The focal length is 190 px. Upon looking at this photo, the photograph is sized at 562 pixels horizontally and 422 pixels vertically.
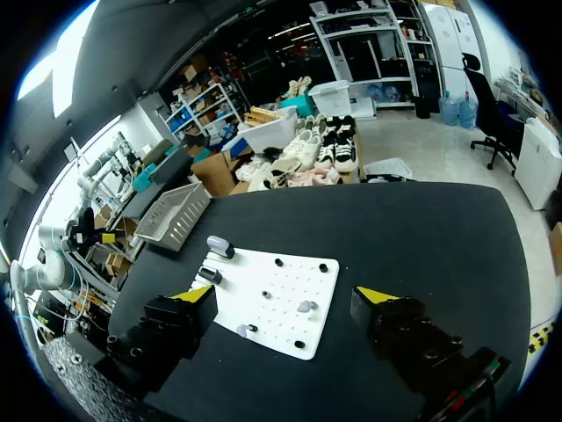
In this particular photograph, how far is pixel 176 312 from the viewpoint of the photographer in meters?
0.061

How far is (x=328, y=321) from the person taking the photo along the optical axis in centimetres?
22.8

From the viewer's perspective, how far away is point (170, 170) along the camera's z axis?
1265 mm

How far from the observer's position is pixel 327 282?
0.261 meters

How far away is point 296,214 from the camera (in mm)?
396

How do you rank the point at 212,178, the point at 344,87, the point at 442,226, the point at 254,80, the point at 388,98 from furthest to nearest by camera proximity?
the point at 254,80 → the point at 388,98 → the point at 212,178 → the point at 344,87 → the point at 442,226

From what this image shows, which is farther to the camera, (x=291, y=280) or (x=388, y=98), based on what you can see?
(x=388, y=98)

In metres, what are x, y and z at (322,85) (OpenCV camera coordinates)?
(0.320, -1.141, 1.241)

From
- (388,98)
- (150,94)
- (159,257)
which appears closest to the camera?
(159,257)

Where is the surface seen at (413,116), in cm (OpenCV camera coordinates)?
(186.6, -151.7, 189.7)

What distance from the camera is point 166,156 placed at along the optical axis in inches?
113.65

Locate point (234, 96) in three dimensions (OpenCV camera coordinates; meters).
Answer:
(-0.970, -2.420, 2.922)

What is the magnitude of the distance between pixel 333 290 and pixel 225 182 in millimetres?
1612

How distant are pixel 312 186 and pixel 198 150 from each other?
3.557 metres

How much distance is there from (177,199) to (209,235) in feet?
1.172

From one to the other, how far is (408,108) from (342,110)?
212.0 cm

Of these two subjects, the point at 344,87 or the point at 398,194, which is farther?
the point at 344,87

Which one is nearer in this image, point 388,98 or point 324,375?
point 324,375

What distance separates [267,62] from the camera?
2600 mm

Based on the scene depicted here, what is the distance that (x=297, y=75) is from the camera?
8.617 ft

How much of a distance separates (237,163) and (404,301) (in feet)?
6.540

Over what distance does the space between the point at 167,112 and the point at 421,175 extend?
5.825m

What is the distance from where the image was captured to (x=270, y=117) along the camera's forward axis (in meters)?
1.199
